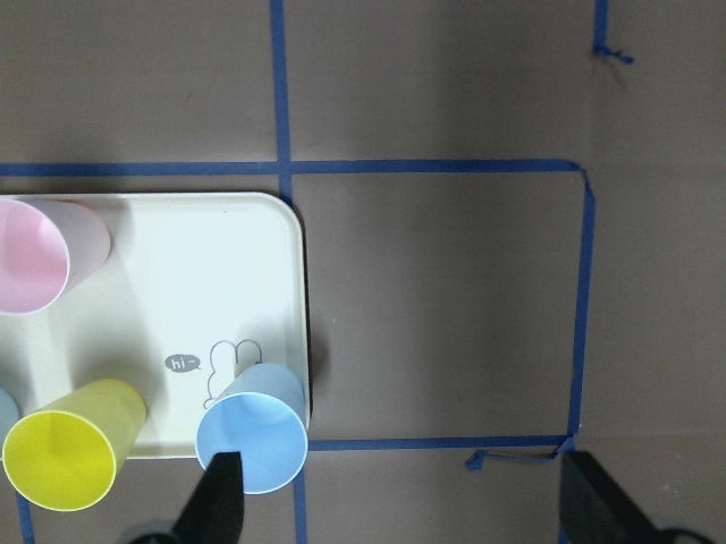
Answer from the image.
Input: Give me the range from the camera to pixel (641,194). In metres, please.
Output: 0.412 m.
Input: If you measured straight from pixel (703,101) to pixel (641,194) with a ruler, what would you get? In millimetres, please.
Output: Looks like 81 mm.
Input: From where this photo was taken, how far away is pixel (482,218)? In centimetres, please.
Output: The depth is 41.1 cm.
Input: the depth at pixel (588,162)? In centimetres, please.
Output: I'd estimate 40.5 cm.
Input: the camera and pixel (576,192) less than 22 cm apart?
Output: no
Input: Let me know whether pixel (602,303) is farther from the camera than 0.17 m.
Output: yes
